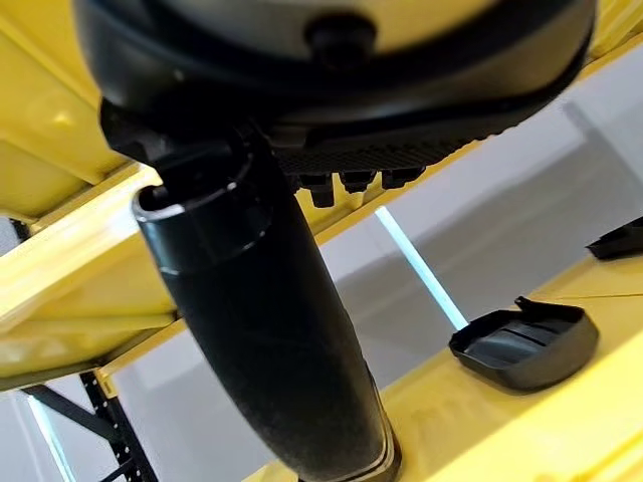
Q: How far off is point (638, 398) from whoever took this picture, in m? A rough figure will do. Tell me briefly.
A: The camera is separated from point (638, 398) by 0.24 metres.
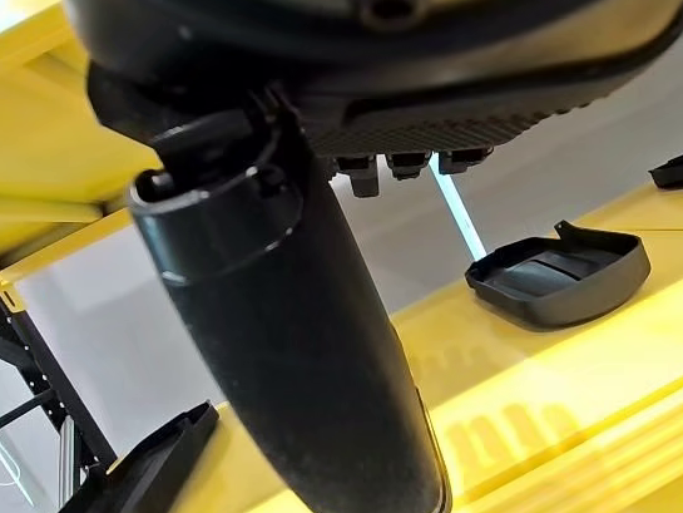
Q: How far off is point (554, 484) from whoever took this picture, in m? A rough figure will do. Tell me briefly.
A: The camera is separated from point (554, 484) by 0.21 metres.
